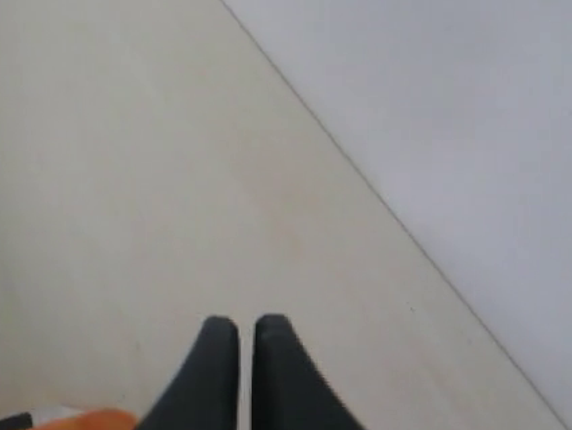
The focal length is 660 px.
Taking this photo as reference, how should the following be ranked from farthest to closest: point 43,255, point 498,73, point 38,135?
1. point 38,135
2. point 43,255
3. point 498,73

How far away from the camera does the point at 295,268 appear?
0.483 meters

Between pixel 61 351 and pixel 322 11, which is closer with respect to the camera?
pixel 61 351

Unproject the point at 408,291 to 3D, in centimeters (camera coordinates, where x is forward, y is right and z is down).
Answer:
(49.1, 8.9, 5.6)

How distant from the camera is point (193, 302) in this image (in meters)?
0.449

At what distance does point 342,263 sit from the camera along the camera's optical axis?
495 millimetres

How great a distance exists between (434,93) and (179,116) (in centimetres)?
22.1

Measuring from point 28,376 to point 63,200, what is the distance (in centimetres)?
13.7

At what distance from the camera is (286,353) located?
0.101 metres

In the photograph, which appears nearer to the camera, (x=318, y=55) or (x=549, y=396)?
(x=549, y=396)

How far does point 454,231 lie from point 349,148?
0.117 m

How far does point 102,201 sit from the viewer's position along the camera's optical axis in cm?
48.8

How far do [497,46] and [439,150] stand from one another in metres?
0.088

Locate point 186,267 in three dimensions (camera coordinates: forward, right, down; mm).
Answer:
(466, -70, 37)

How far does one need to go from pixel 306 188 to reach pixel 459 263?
0.434 ft

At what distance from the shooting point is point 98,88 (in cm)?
56.2

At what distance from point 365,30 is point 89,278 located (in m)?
0.263

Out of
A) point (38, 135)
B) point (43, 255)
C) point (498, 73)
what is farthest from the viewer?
point (38, 135)

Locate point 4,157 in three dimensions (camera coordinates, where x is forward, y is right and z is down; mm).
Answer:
(496, -213, -44)

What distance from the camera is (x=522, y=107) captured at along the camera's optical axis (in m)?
0.388

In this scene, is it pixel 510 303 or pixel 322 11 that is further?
pixel 322 11

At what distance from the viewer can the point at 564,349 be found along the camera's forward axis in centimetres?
43.0

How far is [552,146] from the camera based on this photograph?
14.98 inches
